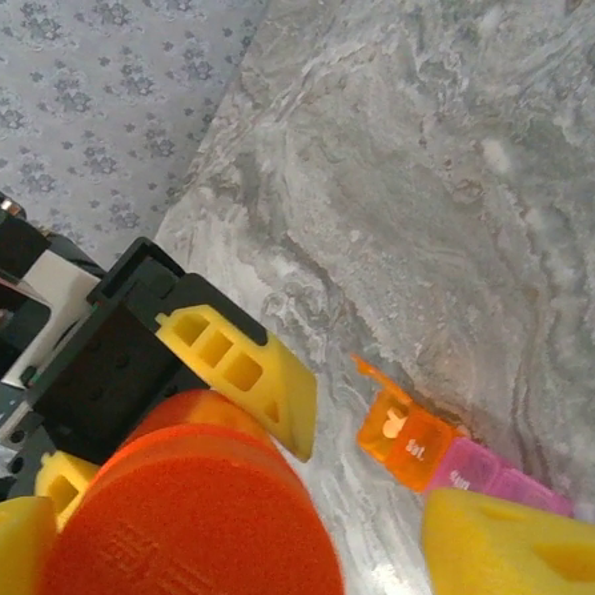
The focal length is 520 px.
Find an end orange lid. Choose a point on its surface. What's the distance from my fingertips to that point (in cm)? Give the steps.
Where the fingertips would meet: at (240, 516), depth ≈ 9.3 cm
End orange lid: at (196, 535), depth ≈ 8.1 cm
Ahead = object depth - fingertip depth = 8.1 - 9.3 = -1.2 cm
Right of the fingertips ≈ -0.7 cm
Down from the fingertips ≈ -0.2 cm
Straight-line distance = sqrt(ahead^2 + right^2 + down^2) = sqrt((-1.2)^2 + (-0.7)^2 + (-0.2)^2) = 1.4 cm
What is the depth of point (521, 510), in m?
0.080
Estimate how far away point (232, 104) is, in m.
0.649
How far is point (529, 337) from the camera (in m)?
0.276
